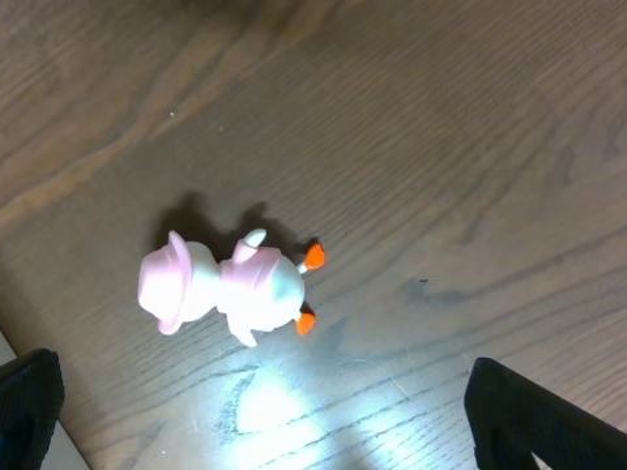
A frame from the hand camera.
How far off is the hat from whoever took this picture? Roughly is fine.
26 centimeters
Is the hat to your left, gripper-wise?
Yes
